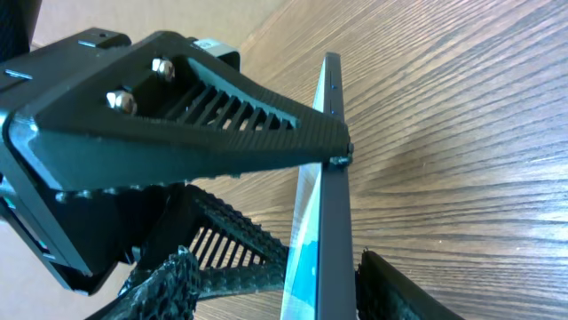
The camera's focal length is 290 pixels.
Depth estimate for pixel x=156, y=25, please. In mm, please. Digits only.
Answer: 587
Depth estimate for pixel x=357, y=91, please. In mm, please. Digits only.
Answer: 294
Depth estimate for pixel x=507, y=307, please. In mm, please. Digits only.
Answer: 155
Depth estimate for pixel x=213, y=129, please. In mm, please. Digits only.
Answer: 76
